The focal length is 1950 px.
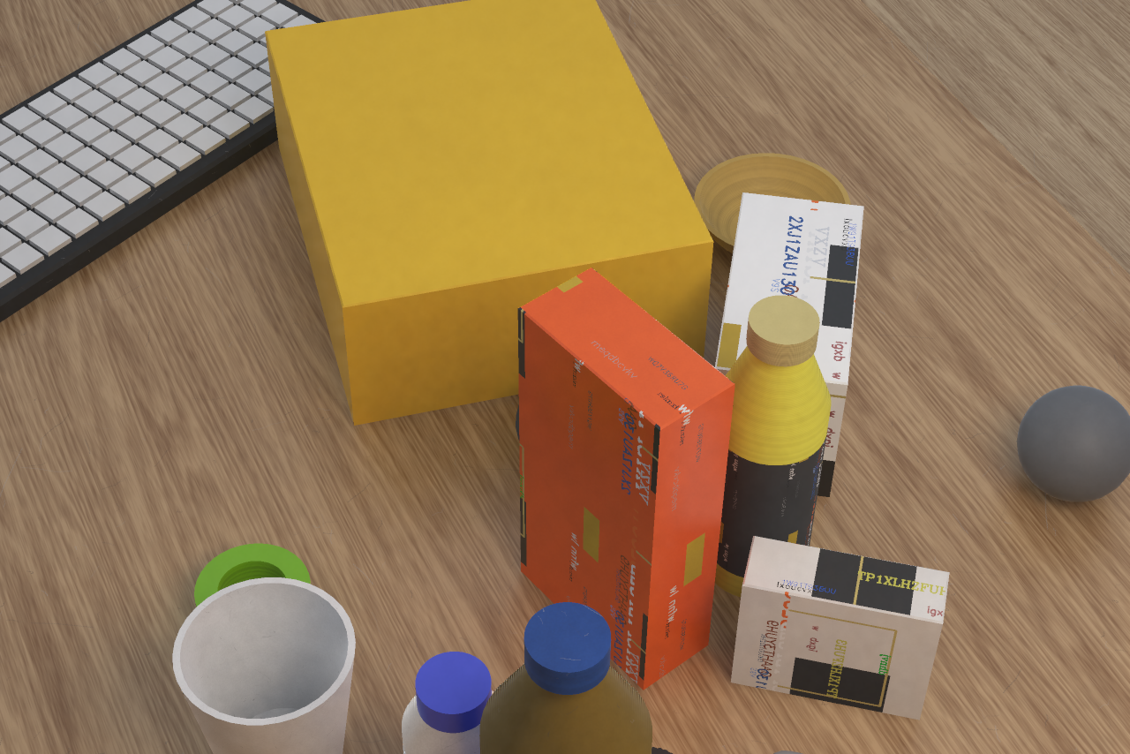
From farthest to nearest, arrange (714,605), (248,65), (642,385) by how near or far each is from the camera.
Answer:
(248,65) → (714,605) → (642,385)

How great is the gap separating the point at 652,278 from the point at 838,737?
0.249m

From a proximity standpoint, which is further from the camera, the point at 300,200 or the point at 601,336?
the point at 300,200

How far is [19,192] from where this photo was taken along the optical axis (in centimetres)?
109.0

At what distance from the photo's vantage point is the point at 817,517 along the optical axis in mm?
951

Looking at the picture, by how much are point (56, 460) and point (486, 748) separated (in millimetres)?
365

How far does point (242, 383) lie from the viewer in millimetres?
1011

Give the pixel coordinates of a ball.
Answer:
(1075, 443)

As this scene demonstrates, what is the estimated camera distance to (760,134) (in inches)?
45.62

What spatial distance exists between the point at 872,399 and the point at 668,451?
26.7 centimetres

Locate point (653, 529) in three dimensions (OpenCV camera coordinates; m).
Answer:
(0.036, 0.062, 0.797)

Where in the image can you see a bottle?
[773,435]

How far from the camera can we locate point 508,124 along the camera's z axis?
1.029 m

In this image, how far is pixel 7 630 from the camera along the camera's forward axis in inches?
35.40

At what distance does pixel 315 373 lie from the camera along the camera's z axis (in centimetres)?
101.7

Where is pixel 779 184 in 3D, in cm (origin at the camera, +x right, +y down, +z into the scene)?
(12.2, -11.0, 110.9)

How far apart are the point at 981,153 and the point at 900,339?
0.559 feet

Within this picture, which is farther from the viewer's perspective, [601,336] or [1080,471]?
[1080,471]

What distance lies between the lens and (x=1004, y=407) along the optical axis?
100.4 cm
